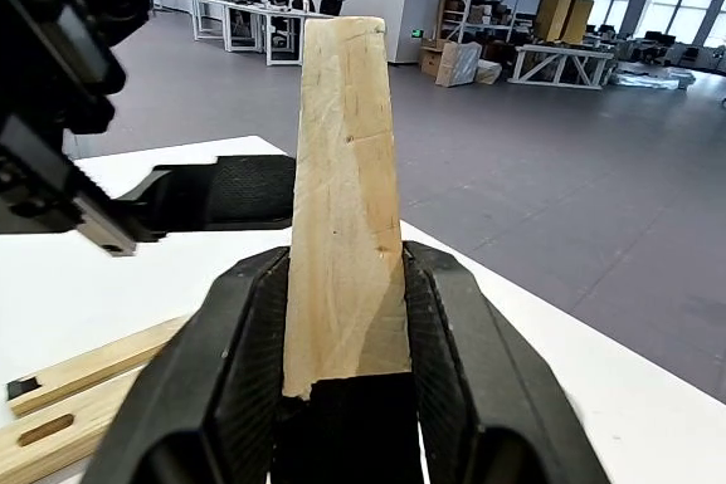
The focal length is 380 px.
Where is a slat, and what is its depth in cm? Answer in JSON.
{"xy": [346, 316], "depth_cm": 9.1}
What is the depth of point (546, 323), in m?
0.394
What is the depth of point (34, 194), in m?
0.093
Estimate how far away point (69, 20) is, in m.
0.108
